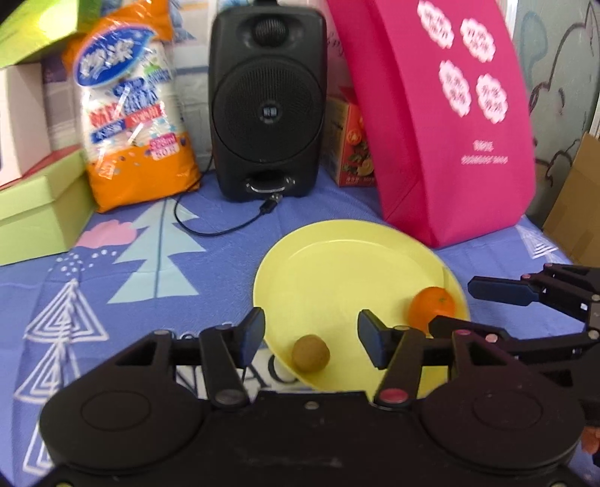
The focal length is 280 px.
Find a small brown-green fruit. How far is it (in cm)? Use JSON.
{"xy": [310, 353], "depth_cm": 17.4}
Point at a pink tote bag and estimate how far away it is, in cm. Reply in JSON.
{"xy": [442, 112], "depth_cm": 25.5}
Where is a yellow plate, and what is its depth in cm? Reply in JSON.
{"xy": [348, 262], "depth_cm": 26.7}
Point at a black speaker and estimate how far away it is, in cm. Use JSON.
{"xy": [266, 100], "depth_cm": 25.9}
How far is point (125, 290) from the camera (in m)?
0.216
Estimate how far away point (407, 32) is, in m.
0.225
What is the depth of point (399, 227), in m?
0.300
